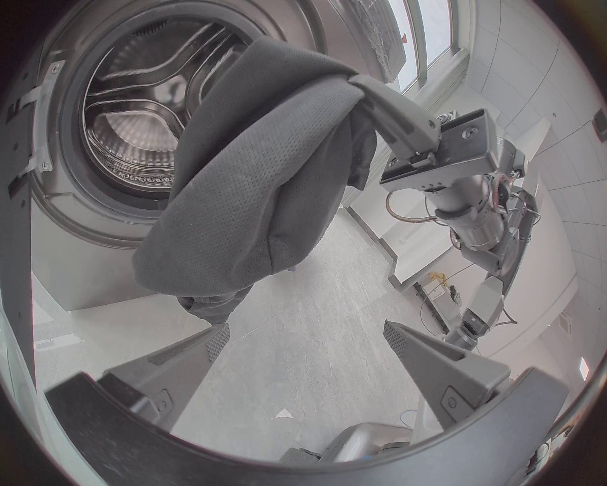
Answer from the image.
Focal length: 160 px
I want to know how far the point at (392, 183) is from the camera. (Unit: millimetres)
138
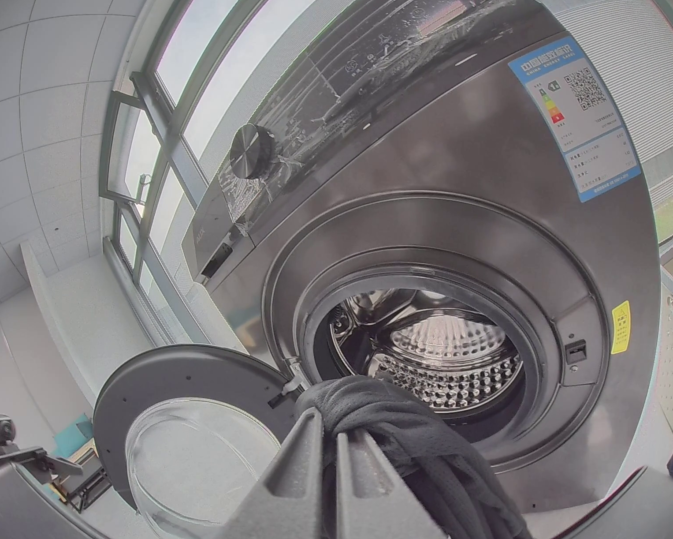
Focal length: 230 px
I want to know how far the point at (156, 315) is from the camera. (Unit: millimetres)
2871
